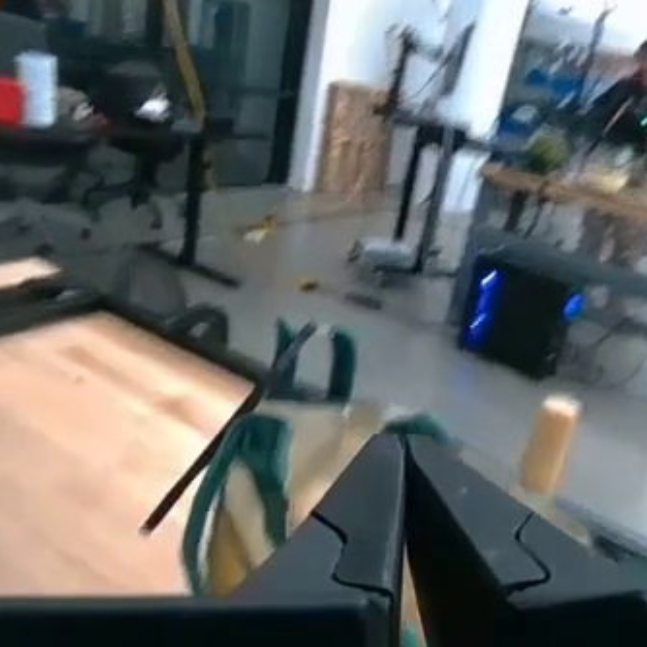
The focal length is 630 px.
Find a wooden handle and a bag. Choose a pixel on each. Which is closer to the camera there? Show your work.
Wooden handle: pixel (543, 462), depth ≈ 26.1 cm
Bag: pixel (254, 475), depth ≈ 23.7 cm
Depths: 23.7 < 26.1
Answer: bag
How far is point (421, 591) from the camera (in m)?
0.088
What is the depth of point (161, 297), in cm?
173.0
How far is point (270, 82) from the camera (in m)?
4.940
